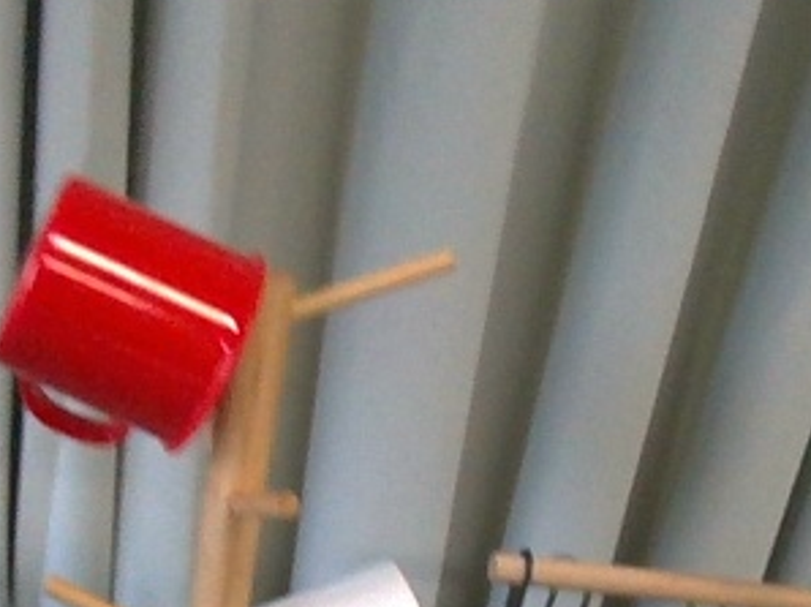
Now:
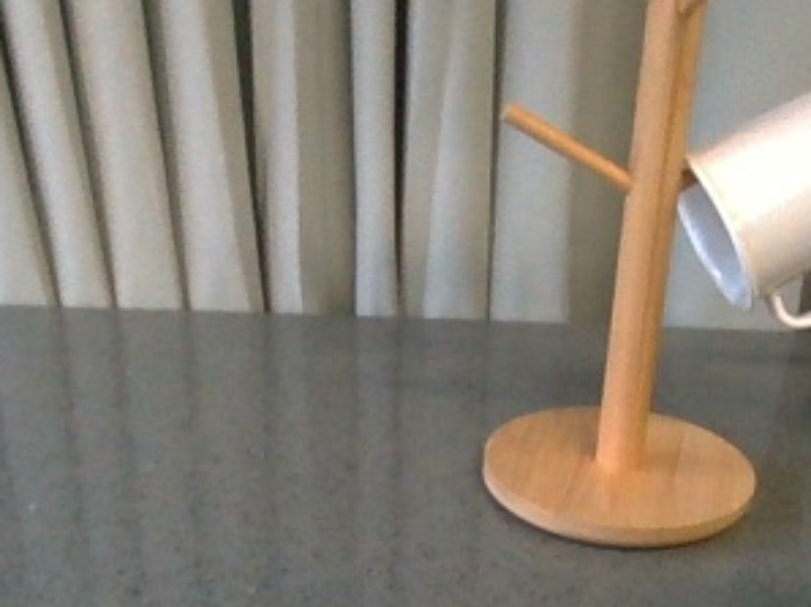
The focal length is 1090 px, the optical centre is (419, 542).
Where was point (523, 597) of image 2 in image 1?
out of view
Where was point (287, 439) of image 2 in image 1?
out of view
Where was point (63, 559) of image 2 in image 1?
out of view
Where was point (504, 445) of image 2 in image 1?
out of view
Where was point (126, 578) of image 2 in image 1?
out of view
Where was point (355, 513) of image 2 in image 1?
out of view
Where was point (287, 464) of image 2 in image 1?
out of view
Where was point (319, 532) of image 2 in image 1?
out of view
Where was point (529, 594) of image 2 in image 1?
out of view
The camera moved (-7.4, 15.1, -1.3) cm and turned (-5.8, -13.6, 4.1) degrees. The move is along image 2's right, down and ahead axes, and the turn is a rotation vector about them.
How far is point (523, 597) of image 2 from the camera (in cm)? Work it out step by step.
In image 1: out of view, so can't triangulate
Depth ≈ 44.2 cm
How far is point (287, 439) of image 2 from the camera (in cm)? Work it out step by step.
In image 1: out of view, so can't triangulate
Depth ≈ 56.7 cm
